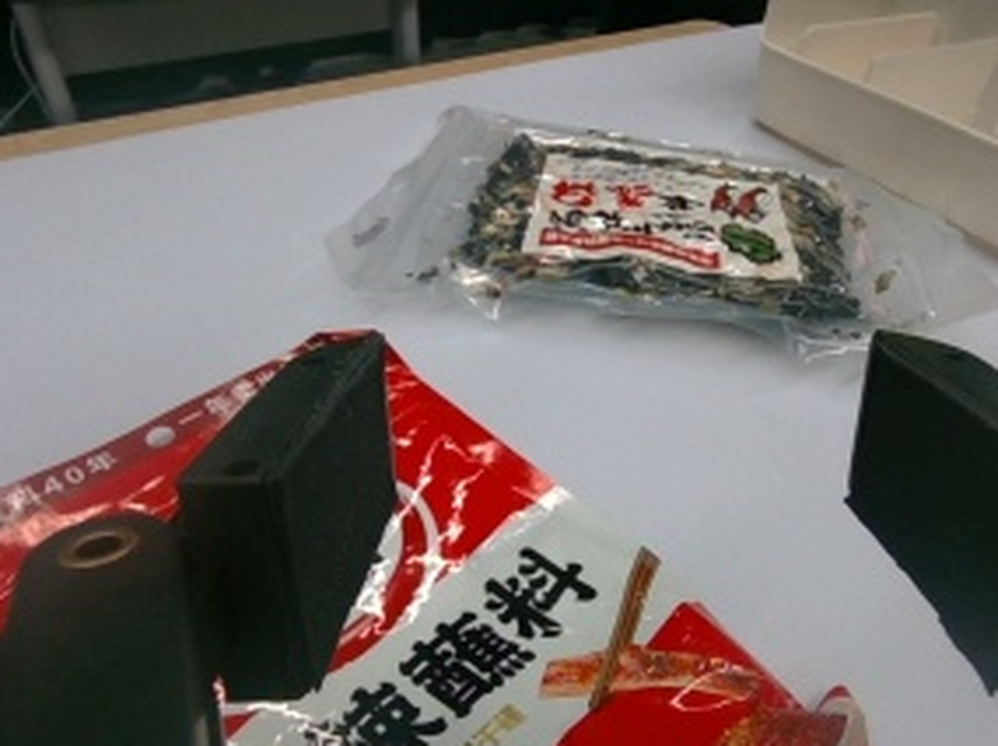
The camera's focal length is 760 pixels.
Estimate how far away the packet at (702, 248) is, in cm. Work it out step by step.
Real size ~ 27.3 cm
Opposite edges: (379, 196), (991, 296)
Apparent size = sqrt((991 - 379)**2 + (296 - 196)**2) = 620 px
Distance = focal length * real size / apparent size = 760 * 27.3 / 620 = 33.5 cm
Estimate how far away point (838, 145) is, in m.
0.431
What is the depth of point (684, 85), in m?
0.527
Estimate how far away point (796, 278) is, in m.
0.318
